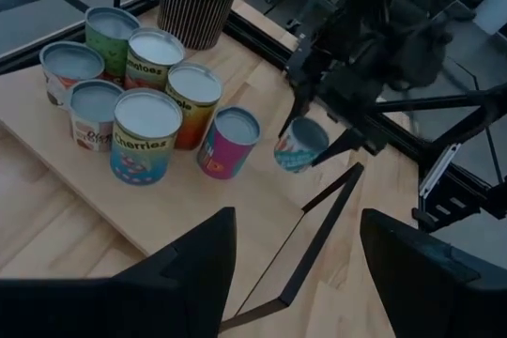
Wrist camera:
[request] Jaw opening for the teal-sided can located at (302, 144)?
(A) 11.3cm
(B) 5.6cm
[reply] (B) 5.6cm
